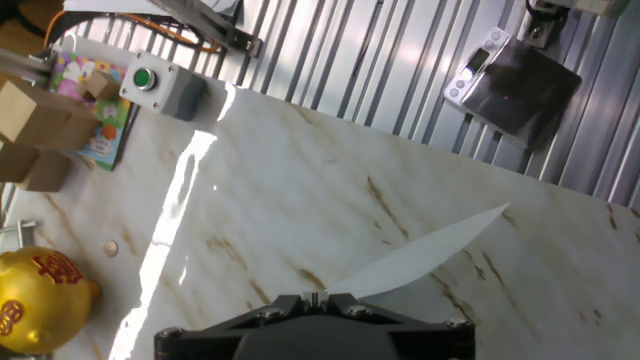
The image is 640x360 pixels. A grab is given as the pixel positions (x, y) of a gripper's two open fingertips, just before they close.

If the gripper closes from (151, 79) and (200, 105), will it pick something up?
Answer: No

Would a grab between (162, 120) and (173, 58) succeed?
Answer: Yes

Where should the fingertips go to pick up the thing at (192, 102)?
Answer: [[147, 114], [167, 54]]

